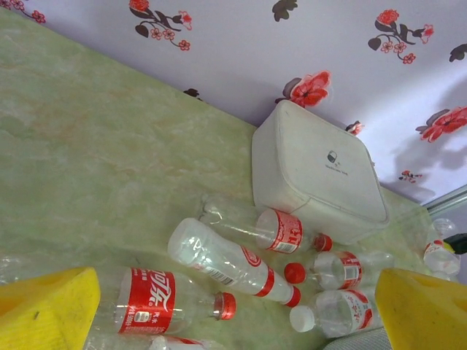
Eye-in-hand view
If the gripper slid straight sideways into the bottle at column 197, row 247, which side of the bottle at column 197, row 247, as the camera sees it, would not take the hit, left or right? left
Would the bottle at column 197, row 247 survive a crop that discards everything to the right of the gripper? yes
